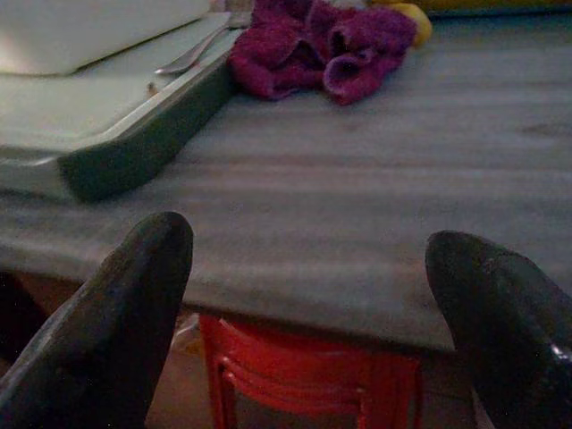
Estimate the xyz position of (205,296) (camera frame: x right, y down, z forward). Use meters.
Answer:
(-0.025, 0.025, 0.110)

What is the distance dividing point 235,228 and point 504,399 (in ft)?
0.295

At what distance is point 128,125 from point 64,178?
0.032 meters

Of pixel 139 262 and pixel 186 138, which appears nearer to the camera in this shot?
pixel 139 262

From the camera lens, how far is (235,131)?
18.9 centimetres

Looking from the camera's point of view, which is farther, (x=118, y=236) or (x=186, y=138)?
(x=186, y=138)

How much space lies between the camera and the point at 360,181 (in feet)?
0.478

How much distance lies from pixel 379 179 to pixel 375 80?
0.097 meters

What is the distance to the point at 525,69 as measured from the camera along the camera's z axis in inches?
9.10

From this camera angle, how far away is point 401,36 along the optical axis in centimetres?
23.1

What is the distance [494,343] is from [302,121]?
14.7cm

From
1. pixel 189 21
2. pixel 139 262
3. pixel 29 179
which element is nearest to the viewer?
pixel 139 262

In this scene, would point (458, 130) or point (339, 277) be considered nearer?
point (339, 277)

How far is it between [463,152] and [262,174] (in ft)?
0.288

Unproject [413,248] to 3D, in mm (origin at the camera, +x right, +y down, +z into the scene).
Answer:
(40, 11, 115)

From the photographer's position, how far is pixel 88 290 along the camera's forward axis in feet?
0.214

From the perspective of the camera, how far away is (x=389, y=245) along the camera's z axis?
4.62 inches

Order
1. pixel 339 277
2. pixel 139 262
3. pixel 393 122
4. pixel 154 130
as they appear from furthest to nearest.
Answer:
1. pixel 393 122
2. pixel 154 130
3. pixel 339 277
4. pixel 139 262

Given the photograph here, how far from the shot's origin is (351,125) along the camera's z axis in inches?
7.30

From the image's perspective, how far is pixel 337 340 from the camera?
0.105 meters

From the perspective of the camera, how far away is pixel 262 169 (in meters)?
0.159

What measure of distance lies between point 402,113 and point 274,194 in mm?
94

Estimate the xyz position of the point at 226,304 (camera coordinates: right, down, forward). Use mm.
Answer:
(-19, 28, 109)
